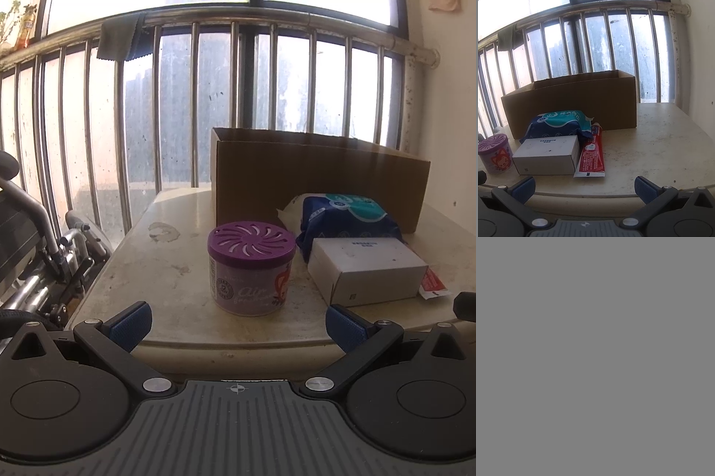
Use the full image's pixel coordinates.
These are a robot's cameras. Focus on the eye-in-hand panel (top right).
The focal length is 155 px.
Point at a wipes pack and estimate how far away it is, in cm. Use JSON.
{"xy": [560, 125], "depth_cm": 25.1}
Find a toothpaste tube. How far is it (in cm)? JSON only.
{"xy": [592, 154], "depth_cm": 23.0}
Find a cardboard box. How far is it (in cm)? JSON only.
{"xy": [569, 106], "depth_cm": 30.0}
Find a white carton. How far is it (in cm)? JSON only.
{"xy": [547, 154], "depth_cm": 20.7}
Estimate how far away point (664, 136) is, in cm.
27.6
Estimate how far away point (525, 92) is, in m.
0.29
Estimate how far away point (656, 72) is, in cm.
69.4
